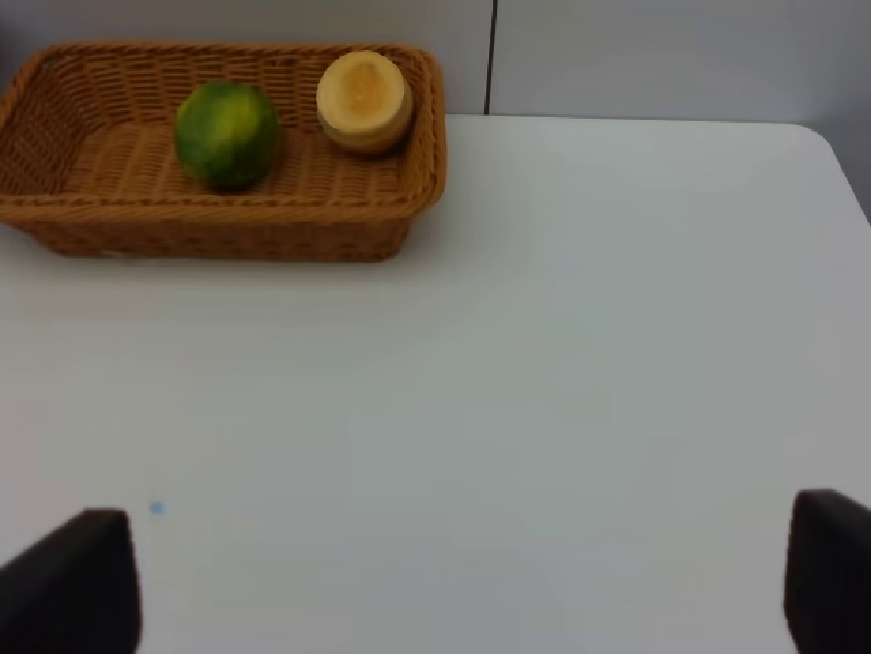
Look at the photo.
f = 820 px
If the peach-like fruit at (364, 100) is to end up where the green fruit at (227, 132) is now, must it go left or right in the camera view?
left
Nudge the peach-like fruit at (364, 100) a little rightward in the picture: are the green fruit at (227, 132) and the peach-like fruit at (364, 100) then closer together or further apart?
further apart
